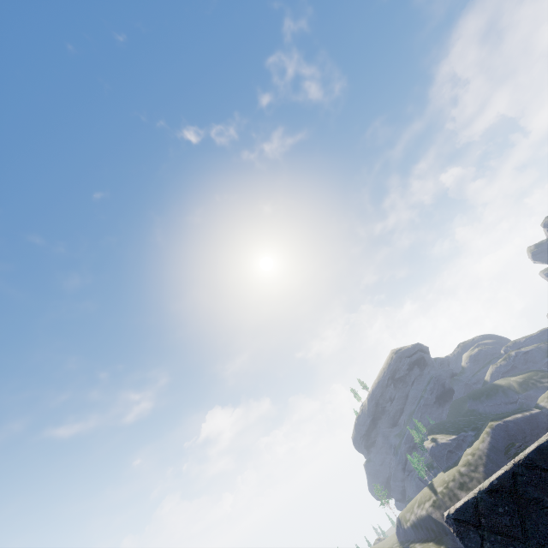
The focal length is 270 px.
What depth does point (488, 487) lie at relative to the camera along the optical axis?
2244 millimetres

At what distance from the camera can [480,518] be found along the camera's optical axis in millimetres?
2197

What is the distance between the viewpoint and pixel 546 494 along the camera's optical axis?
2.08 metres

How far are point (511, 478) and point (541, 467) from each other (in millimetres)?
229

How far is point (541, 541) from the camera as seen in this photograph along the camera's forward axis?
2012 millimetres

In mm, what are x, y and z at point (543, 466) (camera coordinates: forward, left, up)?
(2139, -2102, -1500)

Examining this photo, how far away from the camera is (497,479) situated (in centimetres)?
224

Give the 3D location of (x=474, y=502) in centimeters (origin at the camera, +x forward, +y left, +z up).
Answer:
(224, -164, -187)

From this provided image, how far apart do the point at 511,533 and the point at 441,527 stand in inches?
4525

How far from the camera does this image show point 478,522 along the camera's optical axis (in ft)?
7.20

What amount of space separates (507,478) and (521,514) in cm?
23

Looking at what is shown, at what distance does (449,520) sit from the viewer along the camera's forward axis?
2275 mm

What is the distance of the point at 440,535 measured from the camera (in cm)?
7931

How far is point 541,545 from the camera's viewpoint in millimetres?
2006

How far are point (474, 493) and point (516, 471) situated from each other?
1.24 ft

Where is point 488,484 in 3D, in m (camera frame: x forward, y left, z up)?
(2.26, -1.77, -1.73)

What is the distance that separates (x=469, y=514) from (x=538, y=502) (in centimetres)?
49
